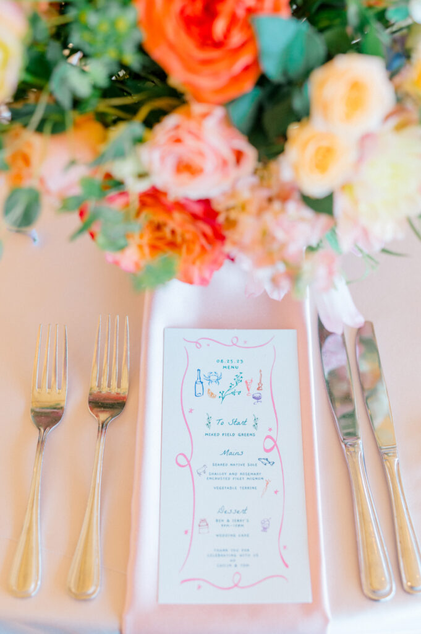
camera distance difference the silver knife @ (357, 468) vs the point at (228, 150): 11 cm.
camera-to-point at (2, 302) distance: 49 cm.
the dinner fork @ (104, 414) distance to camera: 44 cm.
